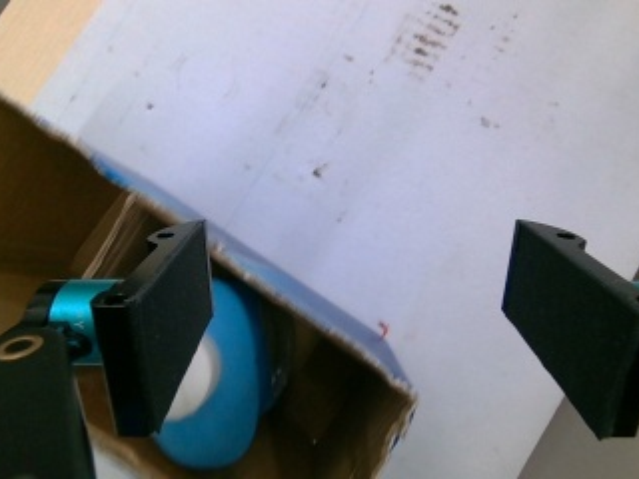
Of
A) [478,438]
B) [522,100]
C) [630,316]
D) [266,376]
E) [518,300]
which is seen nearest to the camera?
[630,316]

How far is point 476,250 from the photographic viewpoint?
13.50 inches

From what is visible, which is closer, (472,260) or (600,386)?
(600,386)

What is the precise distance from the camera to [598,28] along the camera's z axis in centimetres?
35.7

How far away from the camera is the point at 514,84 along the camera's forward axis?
1.165 feet

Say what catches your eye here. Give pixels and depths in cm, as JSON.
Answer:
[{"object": "white mat", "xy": [516, 128], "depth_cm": 35.1}]

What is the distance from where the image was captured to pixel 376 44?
0.364m

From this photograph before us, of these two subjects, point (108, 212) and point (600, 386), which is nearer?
point (600, 386)

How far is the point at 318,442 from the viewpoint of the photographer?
12.59 inches

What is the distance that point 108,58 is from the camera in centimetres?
37.3

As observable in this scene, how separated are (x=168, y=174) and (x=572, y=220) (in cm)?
32.9

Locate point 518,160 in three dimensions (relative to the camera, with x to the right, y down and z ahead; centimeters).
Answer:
(16.1, -6.4, 34.9)

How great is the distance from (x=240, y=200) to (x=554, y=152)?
257mm

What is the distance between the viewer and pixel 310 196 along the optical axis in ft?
1.159

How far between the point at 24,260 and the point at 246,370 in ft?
0.710

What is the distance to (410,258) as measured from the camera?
34.4 cm

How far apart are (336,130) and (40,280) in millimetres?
244

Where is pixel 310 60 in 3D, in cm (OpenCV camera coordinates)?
(-0.7, -15.1, 36.5)
